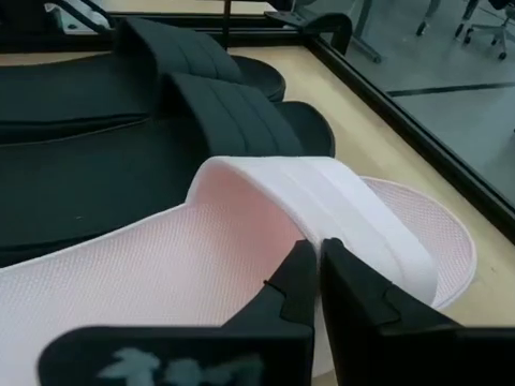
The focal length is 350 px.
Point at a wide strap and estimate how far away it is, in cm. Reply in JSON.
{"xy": [187, 52], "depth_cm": 25.3}
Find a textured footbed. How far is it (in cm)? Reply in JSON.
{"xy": [39, 196], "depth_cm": 17.6}
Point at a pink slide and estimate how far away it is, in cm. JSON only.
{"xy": [175, 271], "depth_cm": 15.4}
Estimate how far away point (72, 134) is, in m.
0.22
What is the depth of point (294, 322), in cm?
5.8
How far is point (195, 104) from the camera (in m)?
0.20
